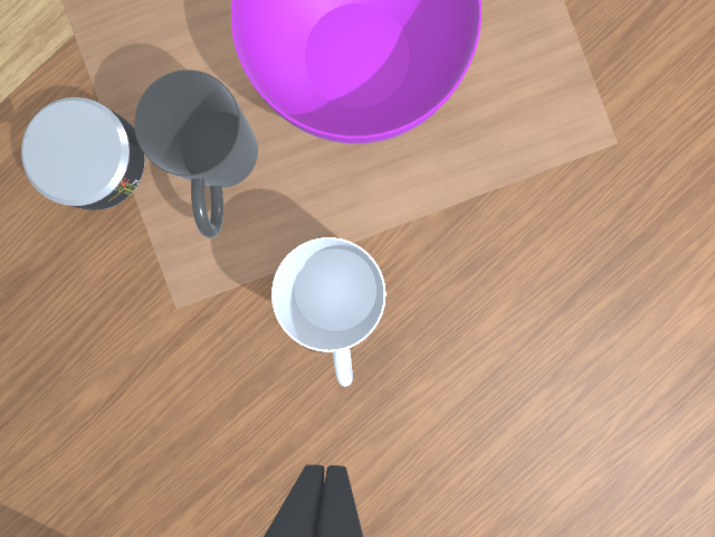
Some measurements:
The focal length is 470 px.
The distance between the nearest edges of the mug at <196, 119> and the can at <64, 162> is 3 centimetres.
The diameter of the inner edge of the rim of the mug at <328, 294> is 7 centimetres.
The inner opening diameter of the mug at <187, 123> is 7 centimetres.
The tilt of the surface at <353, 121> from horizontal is 37 deg.
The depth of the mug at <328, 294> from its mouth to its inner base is 8 centimetres.
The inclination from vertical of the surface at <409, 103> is 51 deg.
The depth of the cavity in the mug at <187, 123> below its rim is 7 centimetres.
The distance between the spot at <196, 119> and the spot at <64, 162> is 11 centimetres.
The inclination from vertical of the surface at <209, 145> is 90 deg.
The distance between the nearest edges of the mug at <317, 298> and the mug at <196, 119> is 6 centimetres.
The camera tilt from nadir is 1 deg.
